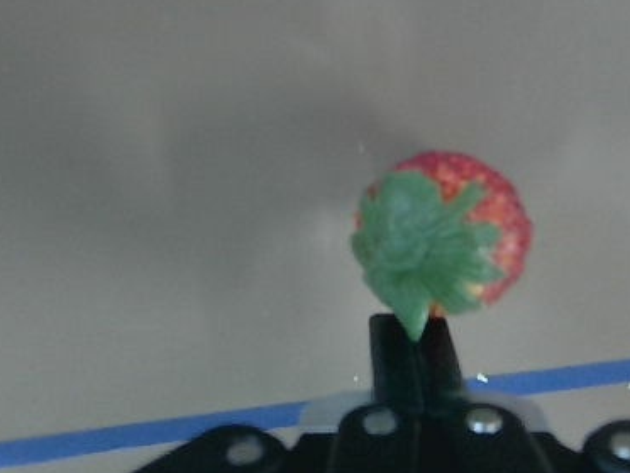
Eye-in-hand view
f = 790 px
- depth at the spot at (227, 226): 17.0 centimeters
- shallower of the spot at (334, 287) and the spot at (453, 24): the spot at (453, 24)
- the spot at (134, 445) range from camera: 21.5 centimeters
- the spot at (442, 94) depth value: 15.3 centimeters
